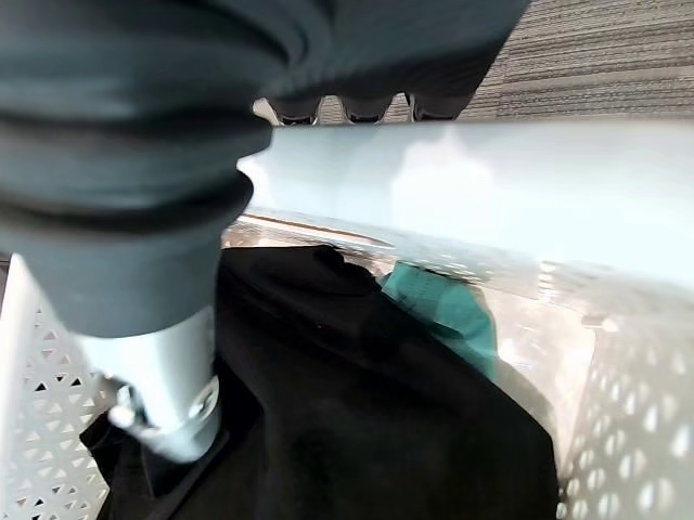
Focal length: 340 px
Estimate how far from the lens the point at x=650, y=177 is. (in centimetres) The point at x=650, y=177 sits about 6.3 cm away.
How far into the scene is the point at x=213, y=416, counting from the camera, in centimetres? Roughly 12.4 cm from the viewpoint.
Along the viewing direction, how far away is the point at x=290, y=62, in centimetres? 6.0 cm or so.
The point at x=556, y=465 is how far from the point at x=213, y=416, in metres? I get 0.157 m.
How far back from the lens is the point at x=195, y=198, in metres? Roughly 0.054 m from the viewpoint.
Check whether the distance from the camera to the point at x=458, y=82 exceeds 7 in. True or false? False
